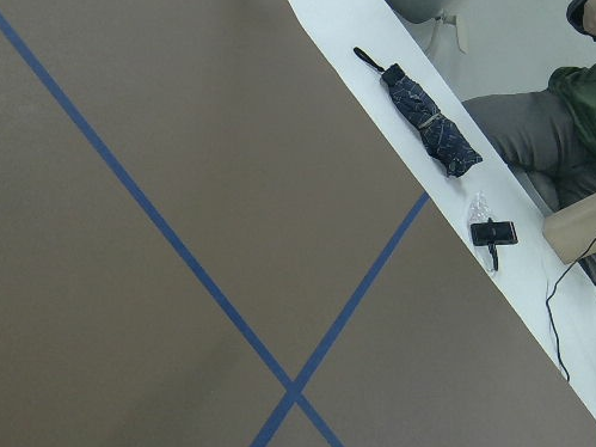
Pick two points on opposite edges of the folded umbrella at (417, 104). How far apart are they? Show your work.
Real size ≈ 5.7 cm
Endpoints: (404, 115), (429, 95)
Size in pixels = √((429 - 404)² + (115 - 95)²) = 32 px
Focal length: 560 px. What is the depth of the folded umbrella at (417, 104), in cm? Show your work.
Depth = focal length × real size / size in pixels = 560 × 5.7 / 32 = 99.8 cm
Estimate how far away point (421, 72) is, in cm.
123.0
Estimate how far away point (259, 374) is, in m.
0.404
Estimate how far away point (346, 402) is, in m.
0.450
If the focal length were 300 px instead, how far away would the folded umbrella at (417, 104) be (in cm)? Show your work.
Depth = focal length × real size / size in pixels = 300 × 5.7 / 32 = 53.4 cm
